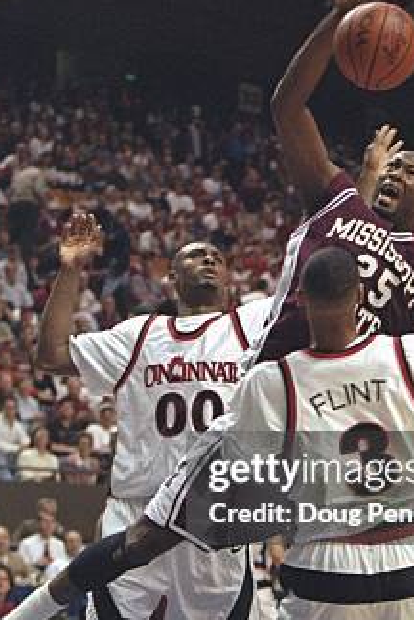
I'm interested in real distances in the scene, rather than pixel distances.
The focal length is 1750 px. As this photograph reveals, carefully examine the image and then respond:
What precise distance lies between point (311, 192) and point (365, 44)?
0.76 meters

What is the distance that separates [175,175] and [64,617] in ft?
31.4

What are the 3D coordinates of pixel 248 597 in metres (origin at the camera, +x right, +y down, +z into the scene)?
(0.17, 1.18, 7.15)

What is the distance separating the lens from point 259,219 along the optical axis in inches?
888

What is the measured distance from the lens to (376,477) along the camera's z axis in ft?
18.6

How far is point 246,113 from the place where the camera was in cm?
2581

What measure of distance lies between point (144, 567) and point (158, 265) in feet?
41.9

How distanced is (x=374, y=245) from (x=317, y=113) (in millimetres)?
20497

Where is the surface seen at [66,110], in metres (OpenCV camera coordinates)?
(-1.89, -2.69, 23.54)

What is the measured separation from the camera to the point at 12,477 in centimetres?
1569

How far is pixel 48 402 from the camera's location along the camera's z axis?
16.9 meters

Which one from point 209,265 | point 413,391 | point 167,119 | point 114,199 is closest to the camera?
point 413,391

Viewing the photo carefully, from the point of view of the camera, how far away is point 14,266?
59.8 feet

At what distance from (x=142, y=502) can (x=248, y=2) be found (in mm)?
17778

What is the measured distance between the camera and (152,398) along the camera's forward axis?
7186 millimetres

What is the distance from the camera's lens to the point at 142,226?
2074 centimetres

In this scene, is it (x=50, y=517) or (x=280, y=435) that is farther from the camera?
(x=50, y=517)

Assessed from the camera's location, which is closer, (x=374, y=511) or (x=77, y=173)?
(x=374, y=511)

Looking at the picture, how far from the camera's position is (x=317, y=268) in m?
5.64

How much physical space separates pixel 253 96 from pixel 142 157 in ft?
13.1

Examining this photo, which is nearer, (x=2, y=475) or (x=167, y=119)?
(x=2, y=475)

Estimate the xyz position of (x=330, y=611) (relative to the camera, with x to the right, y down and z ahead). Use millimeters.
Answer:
(396, 967, 5604)

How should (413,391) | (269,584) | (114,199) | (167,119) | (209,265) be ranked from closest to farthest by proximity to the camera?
(413,391), (209,265), (269,584), (114,199), (167,119)
